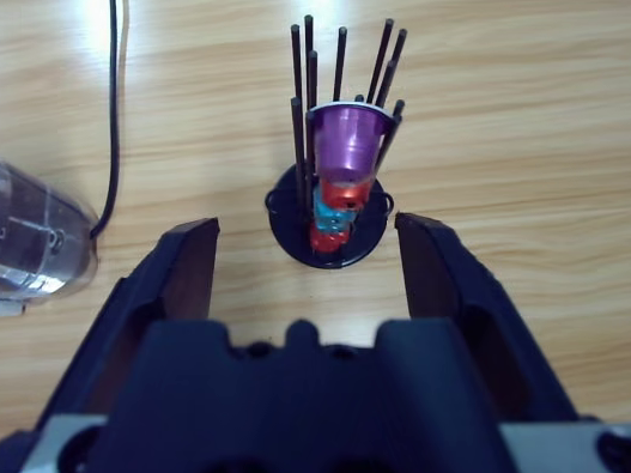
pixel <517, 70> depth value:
381 mm.
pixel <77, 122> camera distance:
352 mm.
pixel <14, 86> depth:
360 mm.
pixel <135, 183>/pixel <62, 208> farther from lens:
Pixel <135, 183>.
